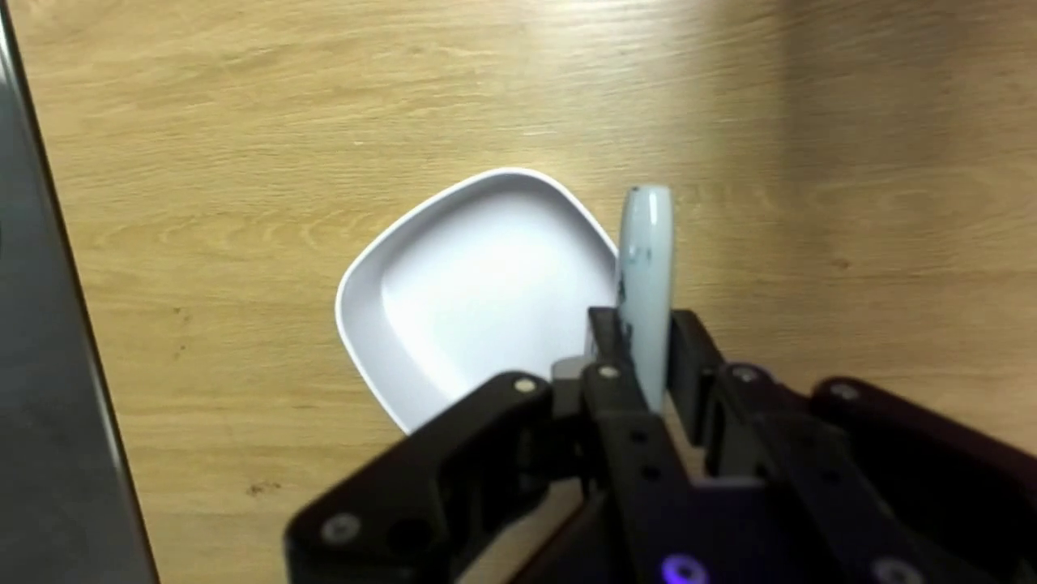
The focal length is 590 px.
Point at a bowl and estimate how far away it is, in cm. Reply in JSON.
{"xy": [478, 301], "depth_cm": 42.8}
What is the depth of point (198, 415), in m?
0.480
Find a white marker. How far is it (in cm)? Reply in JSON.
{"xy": [648, 244], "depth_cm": 15.9}
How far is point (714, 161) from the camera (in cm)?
38.7
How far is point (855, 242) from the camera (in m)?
0.391
